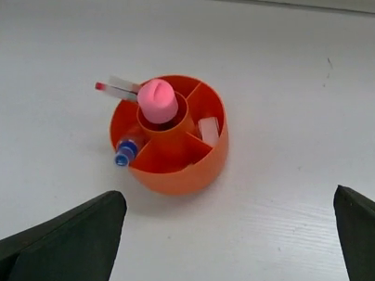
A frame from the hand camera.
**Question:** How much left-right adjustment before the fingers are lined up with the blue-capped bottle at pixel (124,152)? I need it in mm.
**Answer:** left: 123 mm

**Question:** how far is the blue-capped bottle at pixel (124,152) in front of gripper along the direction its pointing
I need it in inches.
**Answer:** around 7.0 in

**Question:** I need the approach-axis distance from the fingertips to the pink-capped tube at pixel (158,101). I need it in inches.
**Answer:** around 8.9 in

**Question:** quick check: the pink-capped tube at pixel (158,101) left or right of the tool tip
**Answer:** left

